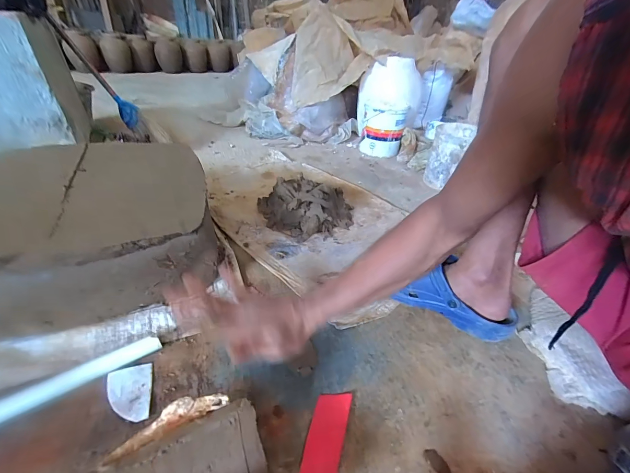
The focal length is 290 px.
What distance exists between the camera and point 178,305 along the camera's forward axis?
1.661ft

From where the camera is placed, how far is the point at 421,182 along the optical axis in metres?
0.976

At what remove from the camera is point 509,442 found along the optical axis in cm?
37.9

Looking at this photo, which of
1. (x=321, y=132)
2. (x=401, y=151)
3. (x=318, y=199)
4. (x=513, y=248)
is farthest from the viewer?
(x=321, y=132)

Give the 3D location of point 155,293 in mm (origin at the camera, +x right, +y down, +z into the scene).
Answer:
(-263, 94, 484)

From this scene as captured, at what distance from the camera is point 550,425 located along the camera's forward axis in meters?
0.396

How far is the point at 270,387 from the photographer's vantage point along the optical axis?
0.416 metres

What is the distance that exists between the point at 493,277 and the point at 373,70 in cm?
98.7

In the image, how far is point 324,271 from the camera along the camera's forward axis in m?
0.604

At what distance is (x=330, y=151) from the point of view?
1.204m

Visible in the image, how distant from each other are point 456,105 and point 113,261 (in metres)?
1.647

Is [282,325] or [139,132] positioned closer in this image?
[282,325]

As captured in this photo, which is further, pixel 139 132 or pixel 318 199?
pixel 139 132

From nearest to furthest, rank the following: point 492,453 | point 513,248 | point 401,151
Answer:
point 492,453
point 513,248
point 401,151

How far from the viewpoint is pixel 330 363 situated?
1.479 feet

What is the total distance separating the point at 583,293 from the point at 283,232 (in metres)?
0.544

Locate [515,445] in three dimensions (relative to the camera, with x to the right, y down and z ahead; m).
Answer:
(0.258, 0.269, 0.377)

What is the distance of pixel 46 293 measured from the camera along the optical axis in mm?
400

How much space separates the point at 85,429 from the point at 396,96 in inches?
52.87

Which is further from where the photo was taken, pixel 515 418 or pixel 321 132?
pixel 321 132

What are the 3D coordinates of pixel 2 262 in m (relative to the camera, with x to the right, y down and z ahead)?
(-0.390, 0.032, 0.365)

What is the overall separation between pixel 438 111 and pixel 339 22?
66.7 cm

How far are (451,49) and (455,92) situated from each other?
228mm
